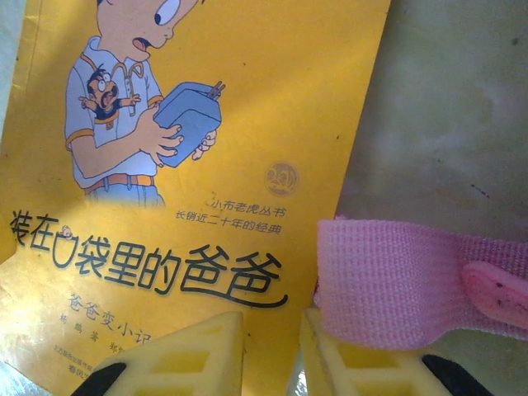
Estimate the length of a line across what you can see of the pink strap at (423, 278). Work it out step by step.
Real size: about 2.5 cm
Edges: (419, 348), (426, 227)
Size in the image = sqrt((426 - 419)^2 + (348 - 227)^2) = 121 px
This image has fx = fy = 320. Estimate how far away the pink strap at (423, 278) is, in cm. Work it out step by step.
Depth = focal length * real size / size in the image = 320 * 2.5 / 121 = 6.6 cm
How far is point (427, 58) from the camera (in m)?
0.091
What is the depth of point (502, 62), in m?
0.084
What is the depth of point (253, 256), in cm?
9.4
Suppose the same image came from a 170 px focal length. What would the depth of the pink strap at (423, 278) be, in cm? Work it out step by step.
Depth = focal length * real size / size in the image = 170 * 2.5 / 121 = 3.5 cm
